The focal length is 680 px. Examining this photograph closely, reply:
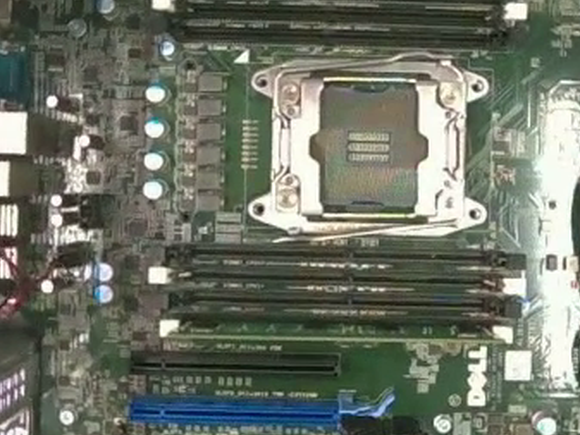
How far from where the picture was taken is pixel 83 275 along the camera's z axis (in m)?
0.309

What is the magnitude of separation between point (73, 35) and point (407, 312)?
191 millimetres

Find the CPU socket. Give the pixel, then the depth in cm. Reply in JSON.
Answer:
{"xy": [367, 150], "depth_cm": 29.3}

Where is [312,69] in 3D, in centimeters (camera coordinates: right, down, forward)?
(1.0, -6.4, 29.2)

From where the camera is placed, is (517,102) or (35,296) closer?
(517,102)

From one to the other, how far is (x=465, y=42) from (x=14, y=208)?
204 mm

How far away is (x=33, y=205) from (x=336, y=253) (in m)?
0.135

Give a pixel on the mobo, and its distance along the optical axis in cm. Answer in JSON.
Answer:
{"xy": [558, 165], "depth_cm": 28.9}

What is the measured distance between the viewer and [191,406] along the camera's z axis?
0.300m

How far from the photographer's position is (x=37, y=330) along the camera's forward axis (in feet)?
1.021

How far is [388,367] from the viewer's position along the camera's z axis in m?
0.299

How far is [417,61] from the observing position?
0.949ft

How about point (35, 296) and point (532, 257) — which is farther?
point (35, 296)

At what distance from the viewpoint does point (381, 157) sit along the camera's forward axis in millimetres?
293

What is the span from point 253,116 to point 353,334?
105 mm

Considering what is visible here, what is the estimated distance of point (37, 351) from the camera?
31.0cm

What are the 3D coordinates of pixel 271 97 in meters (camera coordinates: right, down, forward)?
(-0.008, -0.053, 0.298)

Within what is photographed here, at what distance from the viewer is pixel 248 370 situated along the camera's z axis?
0.980ft
